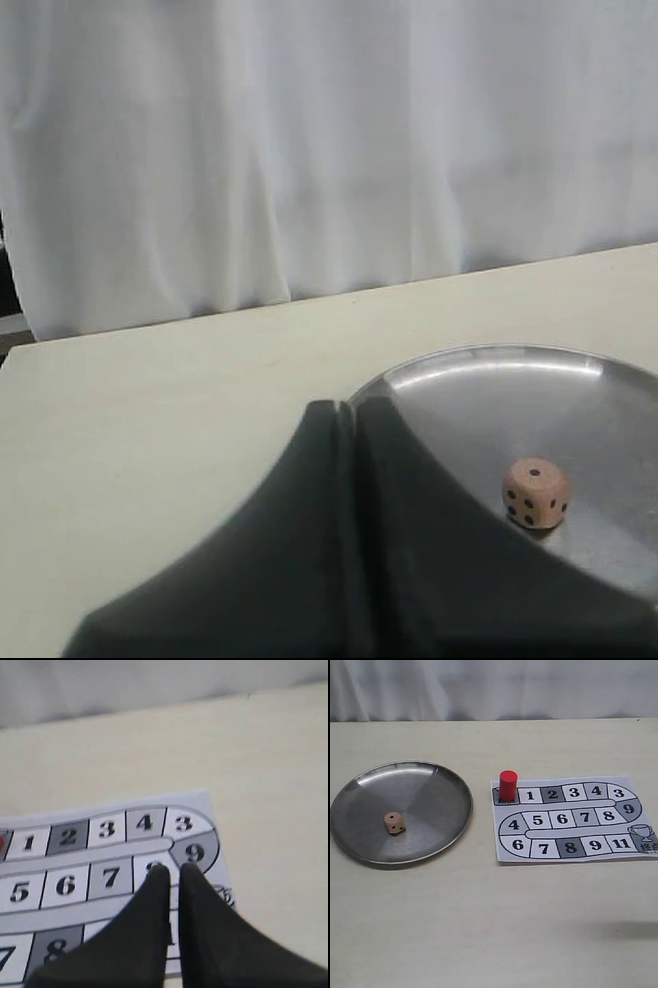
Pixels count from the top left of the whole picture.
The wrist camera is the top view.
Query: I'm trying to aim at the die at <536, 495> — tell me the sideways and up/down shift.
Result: right 9.9 cm, down 15.4 cm
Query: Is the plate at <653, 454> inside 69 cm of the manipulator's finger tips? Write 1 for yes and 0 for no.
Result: 1
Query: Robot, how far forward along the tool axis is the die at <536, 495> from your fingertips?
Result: 20.2 cm
